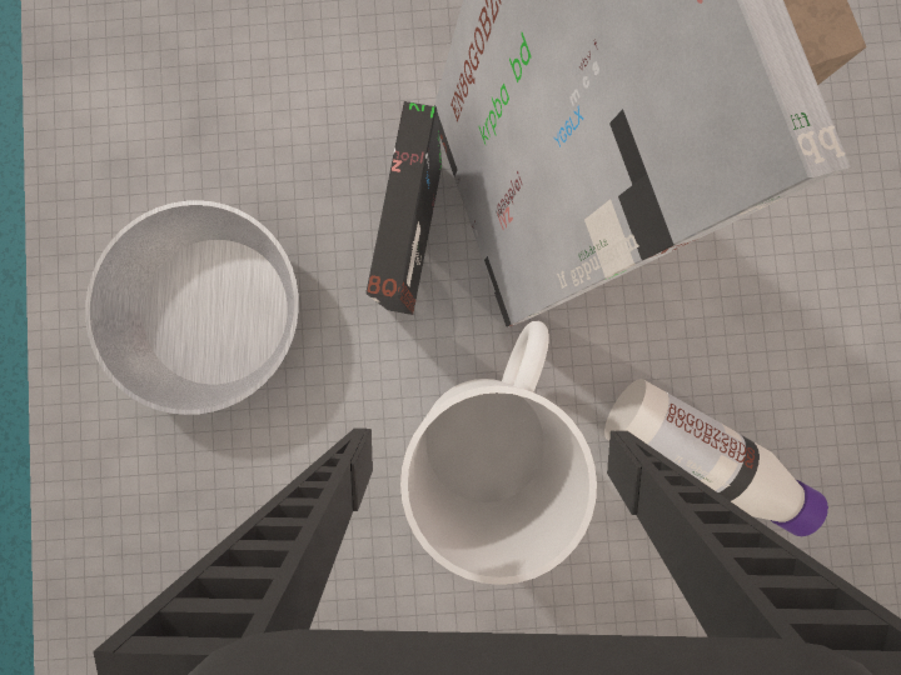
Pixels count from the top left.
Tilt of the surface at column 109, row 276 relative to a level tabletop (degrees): 69
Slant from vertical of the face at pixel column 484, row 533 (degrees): 0
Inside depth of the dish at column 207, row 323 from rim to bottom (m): 0.028
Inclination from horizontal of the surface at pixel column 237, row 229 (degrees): 59
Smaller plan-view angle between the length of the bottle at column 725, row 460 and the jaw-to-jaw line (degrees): 30
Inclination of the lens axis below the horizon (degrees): 86
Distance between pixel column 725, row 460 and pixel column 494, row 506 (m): 0.135
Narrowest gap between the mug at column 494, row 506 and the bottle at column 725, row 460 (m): 0.033
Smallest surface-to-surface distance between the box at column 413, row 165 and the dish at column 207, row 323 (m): 0.050
